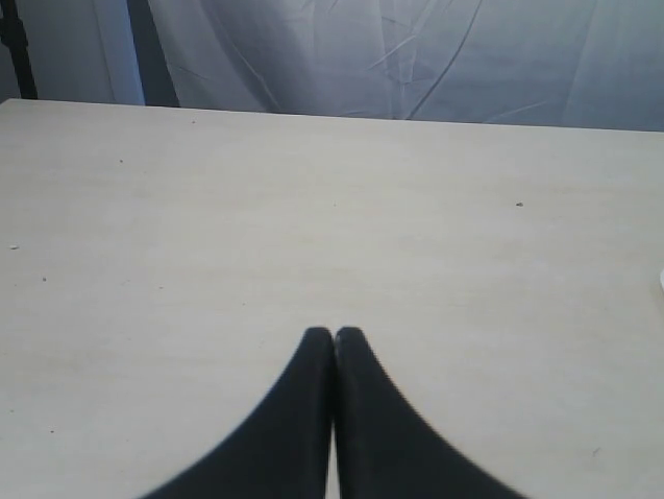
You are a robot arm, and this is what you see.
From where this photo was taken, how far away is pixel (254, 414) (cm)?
About 8.0 centimeters.

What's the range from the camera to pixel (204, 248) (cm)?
About 42.7 centimeters.

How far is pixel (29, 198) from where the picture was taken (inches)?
About 18.8 inches.

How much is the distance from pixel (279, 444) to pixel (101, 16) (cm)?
About 103.6 centimeters.

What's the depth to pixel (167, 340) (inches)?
About 13.6 inches.

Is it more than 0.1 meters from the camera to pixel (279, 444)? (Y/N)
N.

